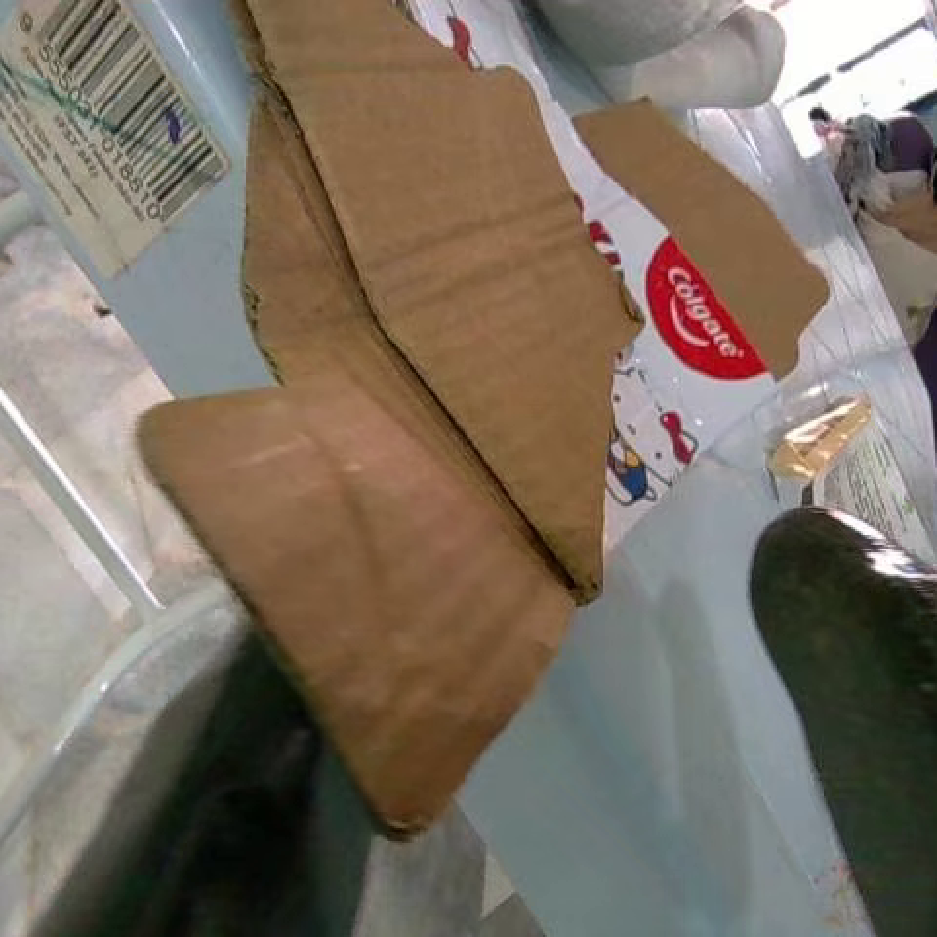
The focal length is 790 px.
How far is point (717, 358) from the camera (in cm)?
16.5
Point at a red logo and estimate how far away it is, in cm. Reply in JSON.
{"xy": [693, 323], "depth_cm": 16.5}
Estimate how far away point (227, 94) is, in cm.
10.9
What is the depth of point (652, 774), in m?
0.129
